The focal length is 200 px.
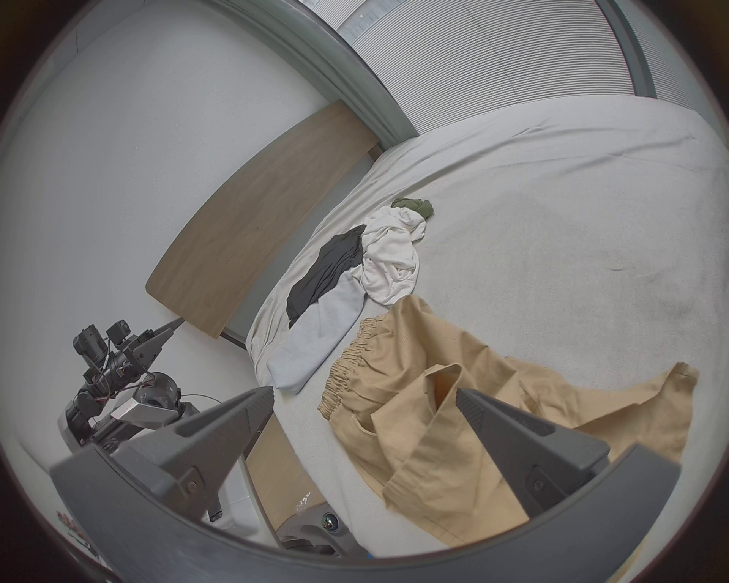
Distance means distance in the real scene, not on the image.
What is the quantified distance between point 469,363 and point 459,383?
0.289ft

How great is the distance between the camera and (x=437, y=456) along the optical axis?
102mm

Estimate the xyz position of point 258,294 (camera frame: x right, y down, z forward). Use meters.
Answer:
(-0.496, 0.010, 0.866)

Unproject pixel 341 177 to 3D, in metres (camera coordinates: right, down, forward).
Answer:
(-0.120, -0.653, 1.017)

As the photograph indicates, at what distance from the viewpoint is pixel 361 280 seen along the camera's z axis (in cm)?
43.2

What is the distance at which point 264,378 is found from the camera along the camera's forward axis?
0.51 metres

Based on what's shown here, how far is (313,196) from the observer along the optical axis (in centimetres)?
93.5

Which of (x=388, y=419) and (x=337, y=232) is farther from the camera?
(x=337, y=232)

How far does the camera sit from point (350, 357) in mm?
241

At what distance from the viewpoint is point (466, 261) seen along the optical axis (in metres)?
0.31

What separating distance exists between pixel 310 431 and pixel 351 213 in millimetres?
752

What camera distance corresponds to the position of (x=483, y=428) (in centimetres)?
6.3

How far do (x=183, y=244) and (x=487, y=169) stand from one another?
108.9 centimetres

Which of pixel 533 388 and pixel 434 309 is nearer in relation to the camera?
pixel 533 388

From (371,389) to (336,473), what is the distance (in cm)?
18.3

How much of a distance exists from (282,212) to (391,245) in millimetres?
696

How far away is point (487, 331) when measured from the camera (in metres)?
0.23

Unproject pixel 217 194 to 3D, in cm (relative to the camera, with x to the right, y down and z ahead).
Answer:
(-63.7, -42.5, 68.3)

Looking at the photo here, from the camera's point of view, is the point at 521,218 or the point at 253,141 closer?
the point at 521,218

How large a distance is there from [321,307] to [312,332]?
0.207 ft

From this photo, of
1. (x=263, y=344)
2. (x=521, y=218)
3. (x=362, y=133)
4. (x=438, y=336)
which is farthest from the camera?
(x=362, y=133)

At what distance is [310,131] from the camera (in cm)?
88.0

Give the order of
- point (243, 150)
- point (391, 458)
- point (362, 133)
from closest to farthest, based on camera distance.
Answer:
point (391, 458)
point (243, 150)
point (362, 133)
